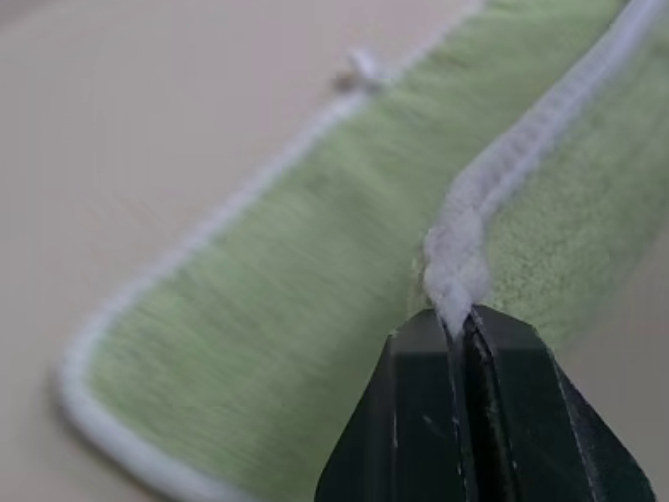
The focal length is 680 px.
In this image, the depth of the surface at (x=357, y=67) is roughly 33.3 cm.
Out of the surface at (x=446, y=38) and the surface at (x=439, y=333), closest to the camera is the surface at (x=439, y=333).
The surface at (x=169, y=239) is at a depth of 25.2 cm.
The image puts the surface at (x=429, y=89) at a depth of 30.3 cm.
